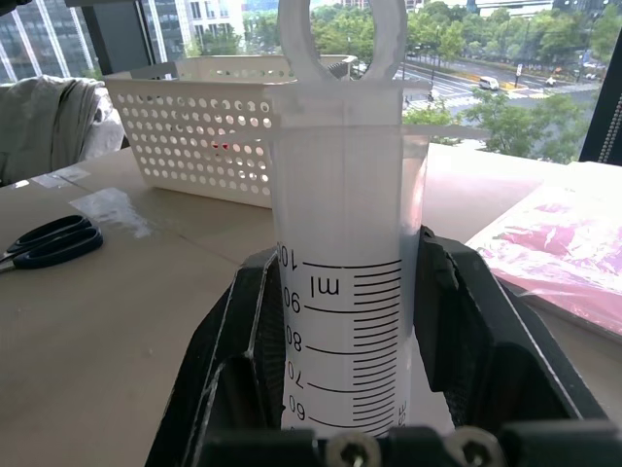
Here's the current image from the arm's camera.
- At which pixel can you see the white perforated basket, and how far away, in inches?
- (209, 131), 15.0 in
